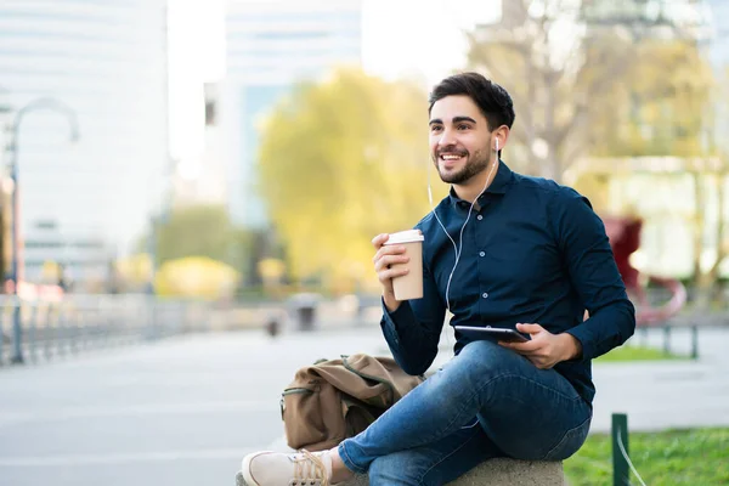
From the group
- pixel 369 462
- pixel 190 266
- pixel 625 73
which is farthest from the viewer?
pixel 190 266

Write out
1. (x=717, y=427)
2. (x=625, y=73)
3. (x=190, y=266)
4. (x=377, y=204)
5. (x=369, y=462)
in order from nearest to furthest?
(x=369, y=462)
(x=717, y=427)
(x=625, y=73)
(x=377, y=204)
(x=190, y=266)

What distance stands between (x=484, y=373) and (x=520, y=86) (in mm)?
18415

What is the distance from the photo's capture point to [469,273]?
381 cm

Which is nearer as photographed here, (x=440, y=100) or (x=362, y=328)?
(x=440, y=100)

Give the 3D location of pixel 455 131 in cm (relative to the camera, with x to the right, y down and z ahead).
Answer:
(32, -39, 381)

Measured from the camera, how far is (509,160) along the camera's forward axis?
23703 millimetres

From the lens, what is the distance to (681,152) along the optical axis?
36.6 metres

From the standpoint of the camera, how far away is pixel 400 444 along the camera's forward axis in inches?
139

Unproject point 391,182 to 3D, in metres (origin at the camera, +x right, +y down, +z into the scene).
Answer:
(0.92, -2.03, 36.56)

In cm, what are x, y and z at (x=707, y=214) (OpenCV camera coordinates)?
(1747, -145, 5519)

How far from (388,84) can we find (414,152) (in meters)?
3.43

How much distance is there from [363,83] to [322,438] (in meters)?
35.3

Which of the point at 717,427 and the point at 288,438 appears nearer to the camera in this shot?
the point at 288,438

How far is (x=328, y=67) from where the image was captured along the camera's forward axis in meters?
40.5

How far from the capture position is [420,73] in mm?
35250

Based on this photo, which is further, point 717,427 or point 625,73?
point 625,73

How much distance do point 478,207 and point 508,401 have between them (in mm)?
762

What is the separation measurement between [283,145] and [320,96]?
2.46 meters

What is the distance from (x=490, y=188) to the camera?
3844 millimetres

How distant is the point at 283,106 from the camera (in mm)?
42375

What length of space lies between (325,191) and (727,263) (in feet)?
79.0

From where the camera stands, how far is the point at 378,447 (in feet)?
11.8
